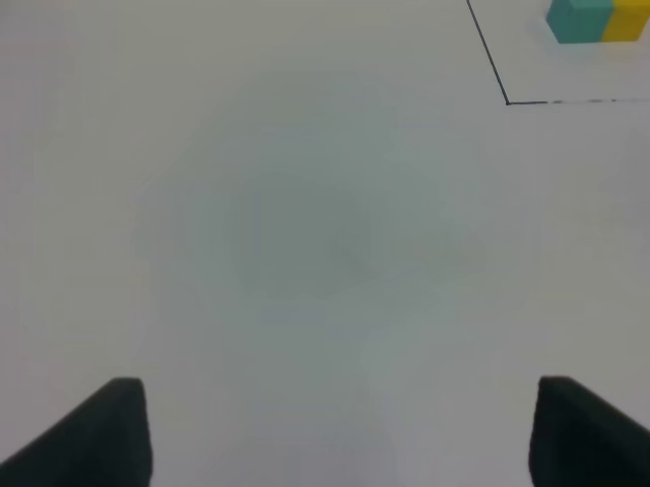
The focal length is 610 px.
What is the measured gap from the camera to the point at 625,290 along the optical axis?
1.375 feet

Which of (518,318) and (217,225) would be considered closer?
(518,318)

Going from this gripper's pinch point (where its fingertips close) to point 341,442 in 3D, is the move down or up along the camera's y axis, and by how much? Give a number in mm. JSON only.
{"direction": "down", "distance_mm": 80}

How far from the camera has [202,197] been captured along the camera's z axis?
45.3 centimetres

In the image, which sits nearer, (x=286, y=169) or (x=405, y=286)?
(x=405, y=286)

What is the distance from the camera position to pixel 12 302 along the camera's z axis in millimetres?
393

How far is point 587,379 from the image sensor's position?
378mm

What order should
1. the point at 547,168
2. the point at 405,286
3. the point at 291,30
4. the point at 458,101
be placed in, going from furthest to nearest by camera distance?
the point at 291,30, the point at 458,101, the point at 547,168, the point at 405,286

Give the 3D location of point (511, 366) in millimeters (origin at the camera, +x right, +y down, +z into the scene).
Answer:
(111, 74, 382)

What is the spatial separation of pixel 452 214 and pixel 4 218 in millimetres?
317

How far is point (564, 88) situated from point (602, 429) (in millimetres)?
502

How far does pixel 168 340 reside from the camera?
0.383 metres

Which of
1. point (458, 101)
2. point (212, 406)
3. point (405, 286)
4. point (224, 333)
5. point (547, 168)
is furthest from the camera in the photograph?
point (458, 101)

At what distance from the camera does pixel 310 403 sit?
14.25 inches

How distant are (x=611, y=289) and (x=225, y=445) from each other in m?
0.271

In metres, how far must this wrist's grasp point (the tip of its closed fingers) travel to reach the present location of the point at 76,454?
0.052

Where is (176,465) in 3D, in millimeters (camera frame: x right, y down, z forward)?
(-84, 118, 337)

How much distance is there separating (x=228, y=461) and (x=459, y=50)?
0.415m

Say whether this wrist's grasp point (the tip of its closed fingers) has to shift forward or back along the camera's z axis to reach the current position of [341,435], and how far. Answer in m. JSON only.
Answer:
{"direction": "forward", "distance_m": 0.228}

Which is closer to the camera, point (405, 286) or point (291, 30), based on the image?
point (405, 286)

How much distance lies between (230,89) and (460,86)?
0.654 ft

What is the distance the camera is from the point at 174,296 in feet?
1.318

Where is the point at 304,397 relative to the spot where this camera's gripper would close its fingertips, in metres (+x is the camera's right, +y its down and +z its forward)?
(-0.019, 0.058, 0.240)

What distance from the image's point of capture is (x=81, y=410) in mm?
103

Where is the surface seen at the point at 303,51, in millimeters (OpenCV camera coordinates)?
(-25, -178, 561)

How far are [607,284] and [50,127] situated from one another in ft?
1.415

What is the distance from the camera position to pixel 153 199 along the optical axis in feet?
1.478
